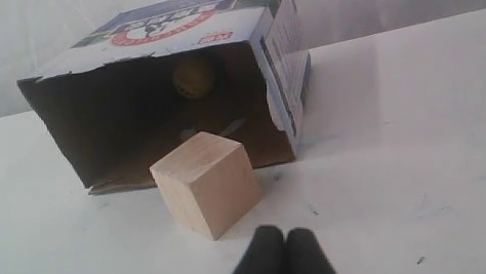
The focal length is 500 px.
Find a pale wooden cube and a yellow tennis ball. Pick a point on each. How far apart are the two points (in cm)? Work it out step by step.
Pale wooden cube: pixel (205, 179), depth ≈ 40.4 cm
Yellow tennis ball: pixel (194, 75), depth ≈ 65.6 cm
Offset in the image plane ≈ 12.3 cm
Depth offset = 65.6 - 40.4 = 25.2 cm
Distance = sqrt(offset in the image plane^2 + depth offset^2) = sqrt(12.3^2 + 25.2^2) = 28.0 cm
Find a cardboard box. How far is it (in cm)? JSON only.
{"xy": [107, 101], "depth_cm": 57.9}
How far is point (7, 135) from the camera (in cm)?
80.4
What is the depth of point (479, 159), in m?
0.414
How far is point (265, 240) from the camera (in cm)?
10.9
